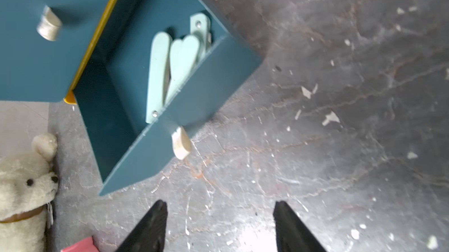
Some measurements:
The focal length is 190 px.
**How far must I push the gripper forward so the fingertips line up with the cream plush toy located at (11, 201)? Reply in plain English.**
Counting only the direction the gripper points, the cream plush toy located at (11, 201) is ahead of the jaw tips by 6.1 inches.

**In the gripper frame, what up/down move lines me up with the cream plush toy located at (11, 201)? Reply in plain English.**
The up/down move of the end effector in its own frame that lines it up with the cream plush toy located at (11, 201) is 8.0 inches down.

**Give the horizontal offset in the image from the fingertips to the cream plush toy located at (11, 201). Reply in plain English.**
The side offset from the fingertips to the cream plush toy located at (11, 201) works out to 14.4 inches to the left.

